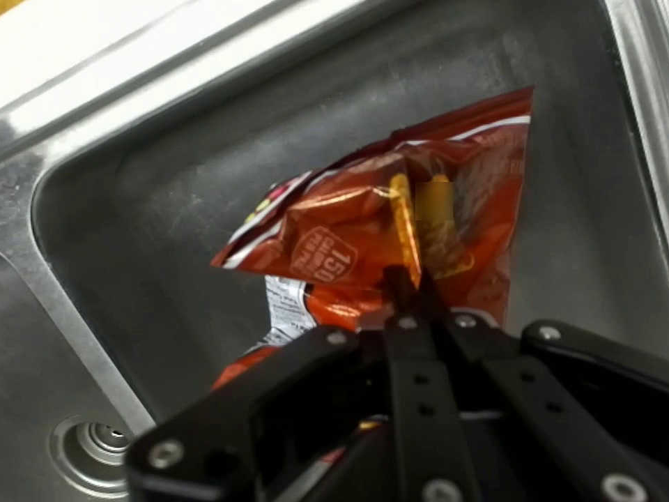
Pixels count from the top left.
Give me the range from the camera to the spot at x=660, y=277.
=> Estimated at 12.5 inches.
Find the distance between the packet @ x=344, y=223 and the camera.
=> 6.3 inches from the camera.
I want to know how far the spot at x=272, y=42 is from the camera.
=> Roughly 10.7 inches from the viewpoint.
